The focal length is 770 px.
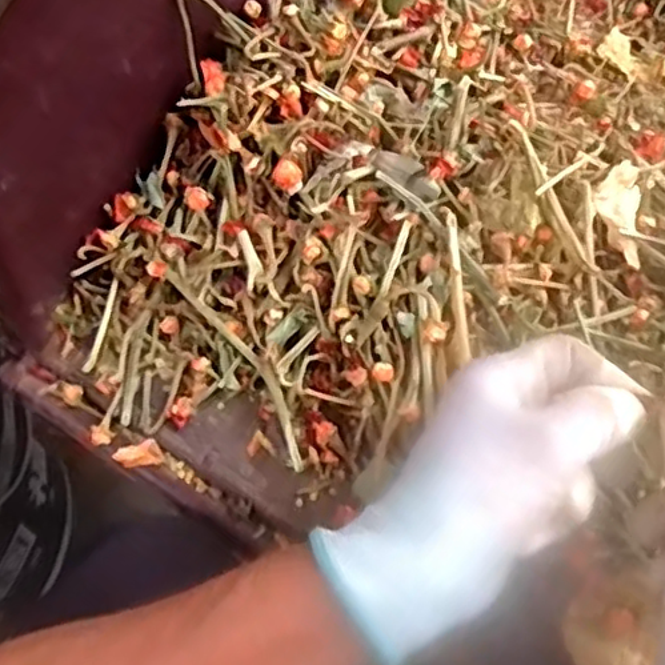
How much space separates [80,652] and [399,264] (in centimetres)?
22.3

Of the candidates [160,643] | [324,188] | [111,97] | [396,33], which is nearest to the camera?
[160,643]

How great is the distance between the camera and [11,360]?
42.4 cm

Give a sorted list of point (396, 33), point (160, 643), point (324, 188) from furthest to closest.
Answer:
point (396, 33) → point (324, 188) → point (160, 643)

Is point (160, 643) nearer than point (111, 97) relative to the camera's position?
Yes

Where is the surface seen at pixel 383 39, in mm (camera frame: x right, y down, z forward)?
(31, -181, 451)

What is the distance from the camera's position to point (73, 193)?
1.292ft

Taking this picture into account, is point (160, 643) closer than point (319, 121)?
Yes

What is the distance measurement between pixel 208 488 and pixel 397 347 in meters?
0.12

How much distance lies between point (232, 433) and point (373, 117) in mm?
187

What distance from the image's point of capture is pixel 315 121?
40.0cm

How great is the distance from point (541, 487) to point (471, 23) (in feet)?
1.04

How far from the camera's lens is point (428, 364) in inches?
15.49

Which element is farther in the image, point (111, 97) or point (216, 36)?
point (216, 36)

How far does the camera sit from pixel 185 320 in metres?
0.43

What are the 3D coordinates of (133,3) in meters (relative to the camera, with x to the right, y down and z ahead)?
(-0.092, -0.154, 0.342)

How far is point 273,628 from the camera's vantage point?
28.8cm

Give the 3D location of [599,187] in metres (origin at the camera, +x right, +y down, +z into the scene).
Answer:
(0.146, -0.081, 0.411)

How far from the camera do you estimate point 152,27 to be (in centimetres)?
36.5

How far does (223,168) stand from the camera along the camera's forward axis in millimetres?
404

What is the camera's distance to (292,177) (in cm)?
39.5

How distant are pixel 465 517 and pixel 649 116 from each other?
31.9cm

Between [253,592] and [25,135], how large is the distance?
0.21 meters
